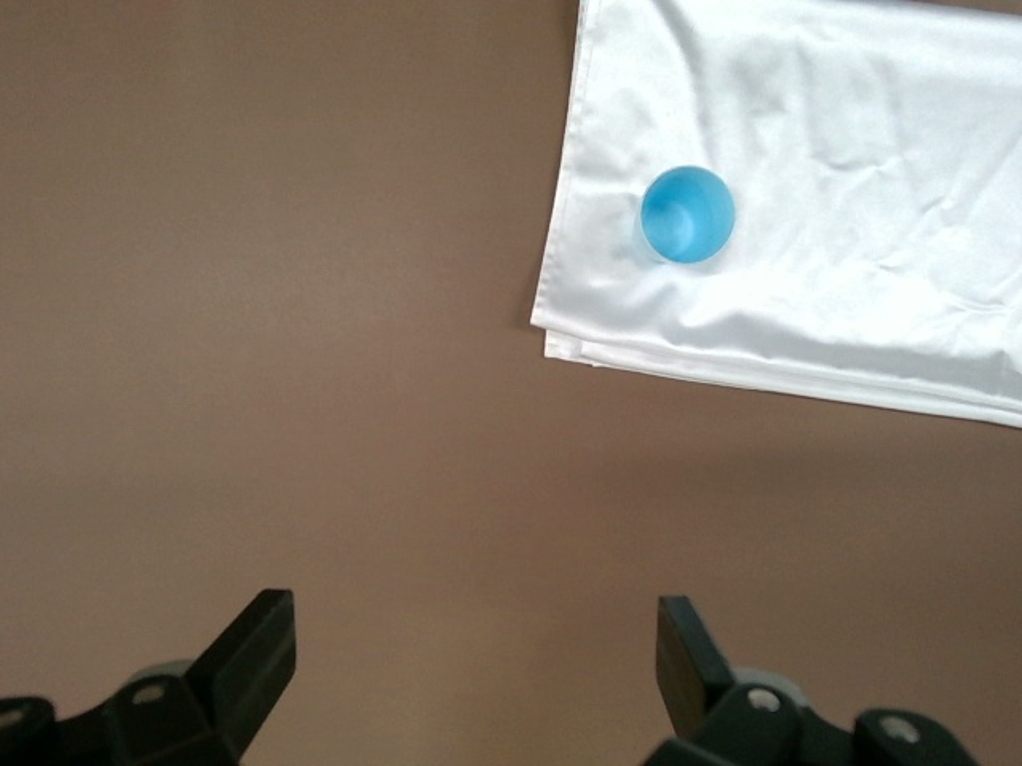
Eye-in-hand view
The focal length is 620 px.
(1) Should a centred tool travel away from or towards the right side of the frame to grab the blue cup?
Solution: towards
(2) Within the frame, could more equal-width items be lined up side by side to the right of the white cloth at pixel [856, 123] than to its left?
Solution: no
